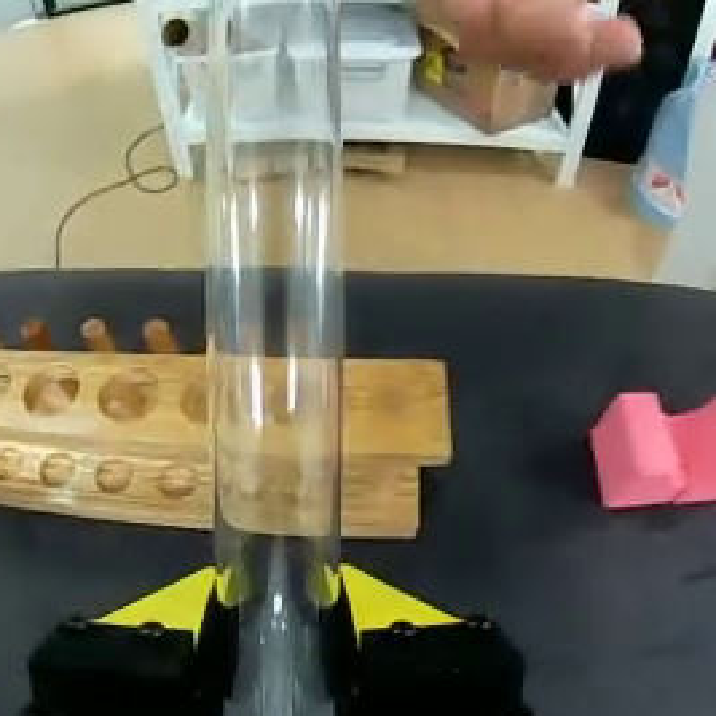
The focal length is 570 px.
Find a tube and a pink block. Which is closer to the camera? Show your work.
Tube: pixel (272, 164), depth ≈ 8.5 cm
Pink block: pixel (636, 459), depth ≈ 20.8 cm
Comparison: 8.5 < 20.8
Answer: tube
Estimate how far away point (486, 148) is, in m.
1.605
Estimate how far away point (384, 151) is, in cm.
153.2
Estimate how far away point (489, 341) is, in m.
0.292
